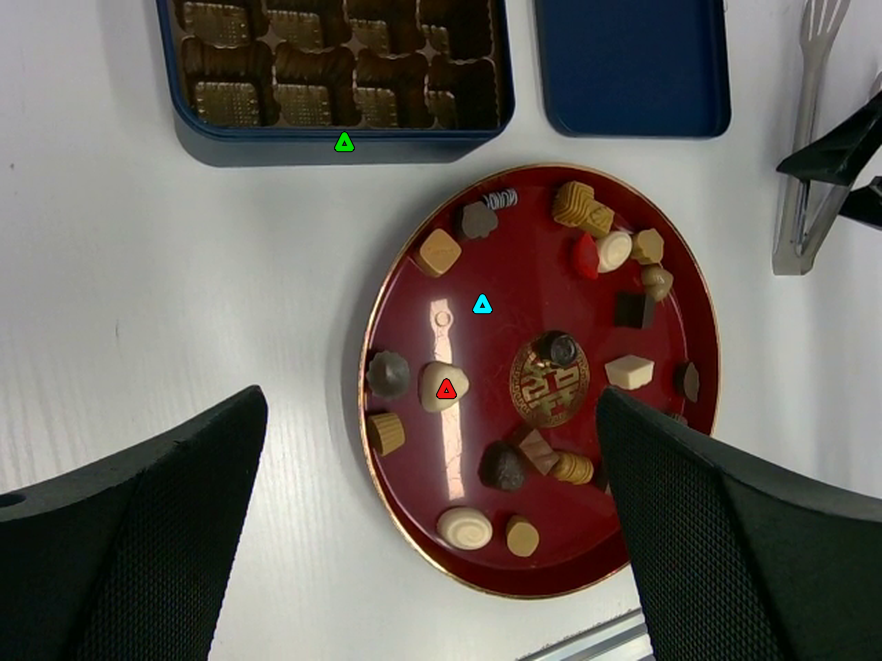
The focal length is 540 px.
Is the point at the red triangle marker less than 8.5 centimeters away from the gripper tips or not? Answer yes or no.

no

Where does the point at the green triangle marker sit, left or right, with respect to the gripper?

left

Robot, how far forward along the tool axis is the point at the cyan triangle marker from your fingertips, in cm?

17.2 centimeters

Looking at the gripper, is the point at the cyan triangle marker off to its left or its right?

right

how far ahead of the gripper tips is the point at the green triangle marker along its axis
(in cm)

17.7 centimeters

